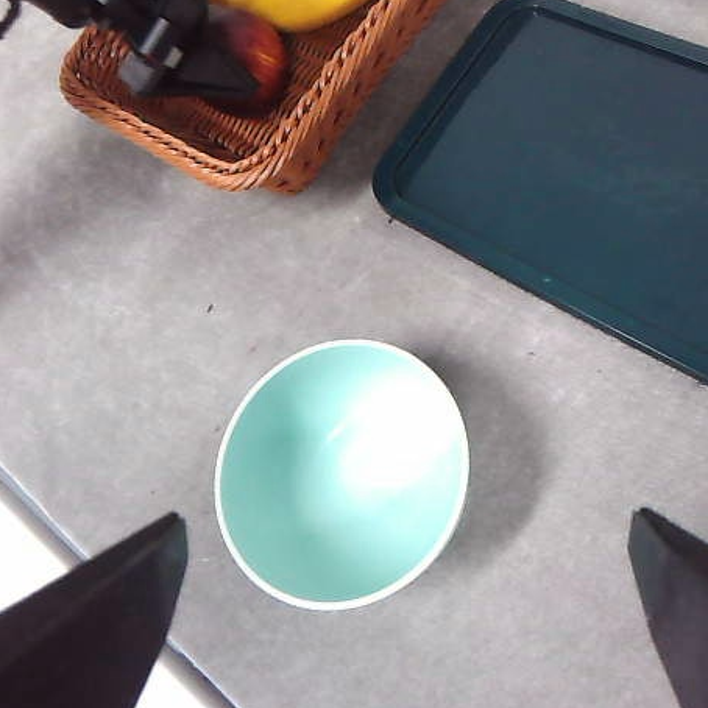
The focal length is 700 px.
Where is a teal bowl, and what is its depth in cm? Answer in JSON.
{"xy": [342, 467], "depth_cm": 37.2}
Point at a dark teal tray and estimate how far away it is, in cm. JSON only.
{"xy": [688, 195], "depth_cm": 36.2}
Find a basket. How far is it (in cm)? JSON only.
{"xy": [276, 152], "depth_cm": 36.9}
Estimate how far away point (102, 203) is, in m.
0.484
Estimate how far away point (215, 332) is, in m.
0.423
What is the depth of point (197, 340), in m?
0.425
